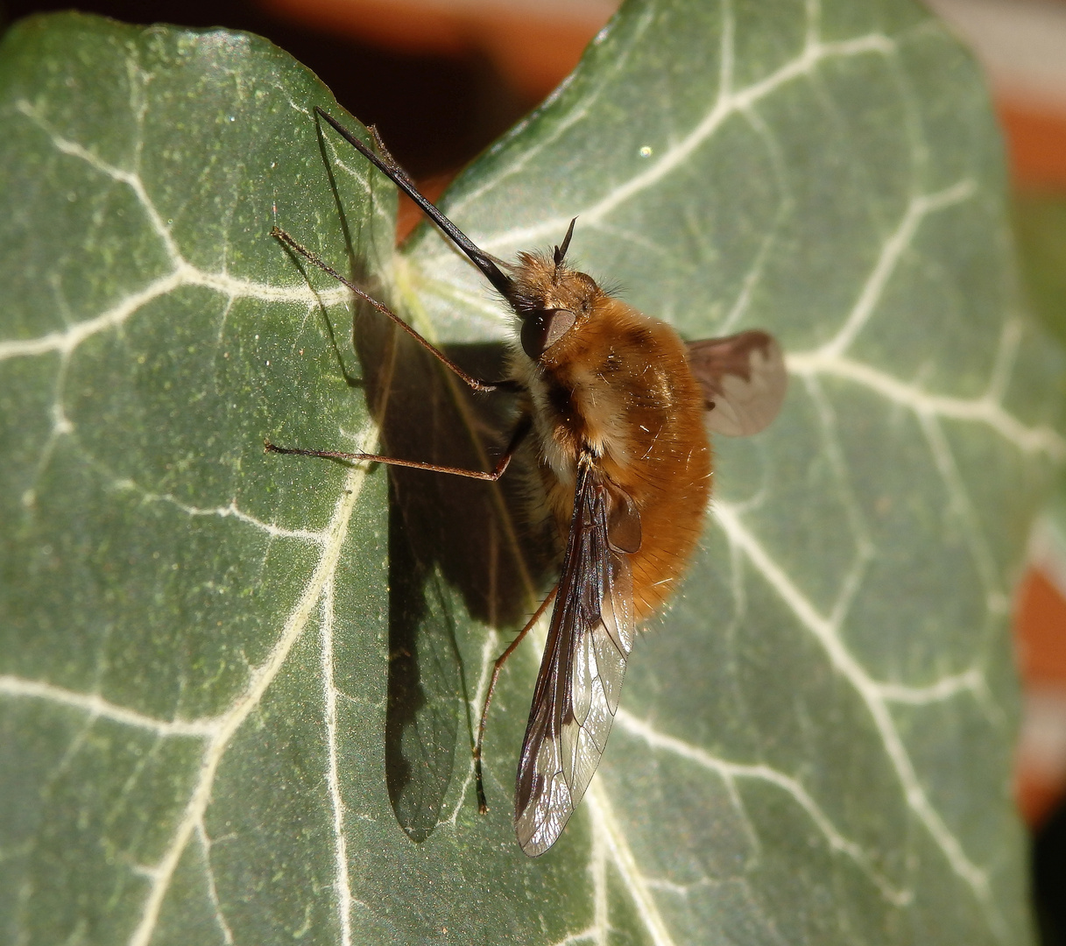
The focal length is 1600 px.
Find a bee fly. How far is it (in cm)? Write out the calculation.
Pixel: (590, 481)
Edges: (559, 833), (569, 230)
Size in pixels = √((569 - 559)² + (833 - 230)²) = 603 px
True size ≈ 1.7 cm
Depth = focal length · true size / size in pixels = 1600 · 1.7 / 603 = 4.5 cm
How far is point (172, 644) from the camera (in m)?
0.037
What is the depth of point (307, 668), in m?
0.039
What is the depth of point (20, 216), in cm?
3.5
